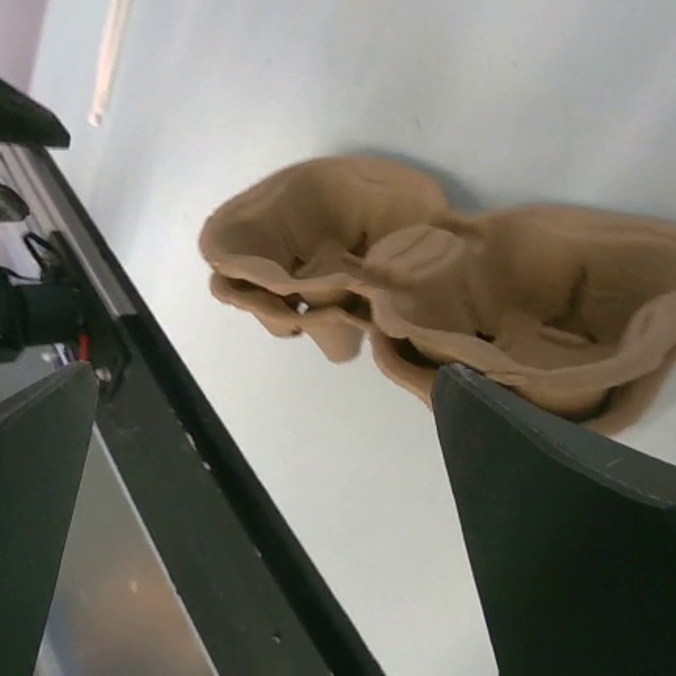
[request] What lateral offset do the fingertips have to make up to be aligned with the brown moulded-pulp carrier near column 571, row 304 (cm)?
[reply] The lateral move that lines the hand up with the brown moulded-pulp carrier near column 571, row 304 is 12.5 centimetres to the right.
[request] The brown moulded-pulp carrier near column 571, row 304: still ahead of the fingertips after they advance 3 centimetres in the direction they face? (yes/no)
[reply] yes
